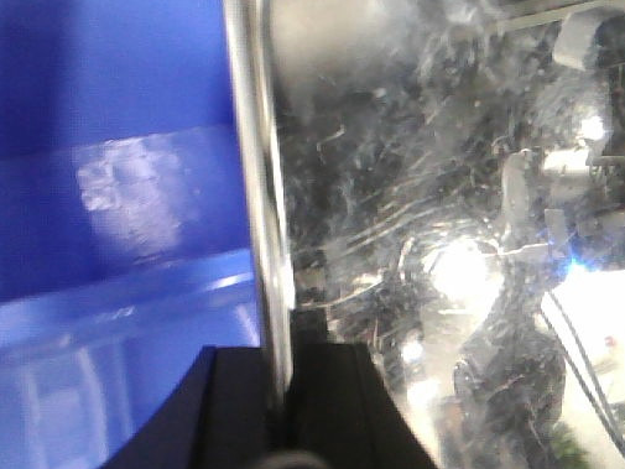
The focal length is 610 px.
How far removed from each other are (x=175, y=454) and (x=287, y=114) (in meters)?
0.078

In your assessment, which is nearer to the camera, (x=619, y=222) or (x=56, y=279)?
(x=619, y=222)

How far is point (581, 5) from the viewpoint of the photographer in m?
0.157

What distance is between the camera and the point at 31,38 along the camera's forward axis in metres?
0.421

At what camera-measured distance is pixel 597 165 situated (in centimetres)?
18.3

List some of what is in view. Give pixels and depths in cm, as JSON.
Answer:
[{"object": "silver tray", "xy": [423, 186], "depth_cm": 15.6}]

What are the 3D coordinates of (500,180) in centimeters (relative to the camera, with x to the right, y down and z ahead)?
(5.0, -1.5, 16.7)

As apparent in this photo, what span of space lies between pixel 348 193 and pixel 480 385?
0.072 m

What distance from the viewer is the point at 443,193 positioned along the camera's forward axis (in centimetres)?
16.0

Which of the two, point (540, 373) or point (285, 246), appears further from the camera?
point (540, 373)

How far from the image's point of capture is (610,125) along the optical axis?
0.180 meters

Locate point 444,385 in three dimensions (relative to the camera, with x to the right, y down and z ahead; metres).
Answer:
(0.036, 0.041, 0.172)

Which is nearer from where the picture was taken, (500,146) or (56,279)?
(500,146)

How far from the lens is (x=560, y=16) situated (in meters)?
0.156

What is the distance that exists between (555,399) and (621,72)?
0.095m

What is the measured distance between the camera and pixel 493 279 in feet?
0.563

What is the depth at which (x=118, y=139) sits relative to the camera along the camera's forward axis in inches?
20.65

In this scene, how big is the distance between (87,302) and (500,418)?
0.155m
